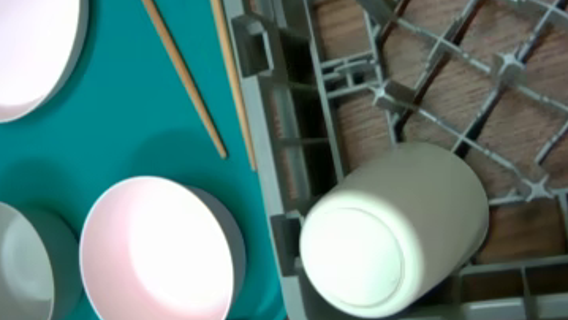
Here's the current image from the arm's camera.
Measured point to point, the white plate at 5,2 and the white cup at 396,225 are 39 centimetres apart.
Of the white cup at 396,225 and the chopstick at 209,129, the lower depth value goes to the white cup.
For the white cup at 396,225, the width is 6 centimetres.
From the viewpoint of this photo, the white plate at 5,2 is 43 centimetres away.
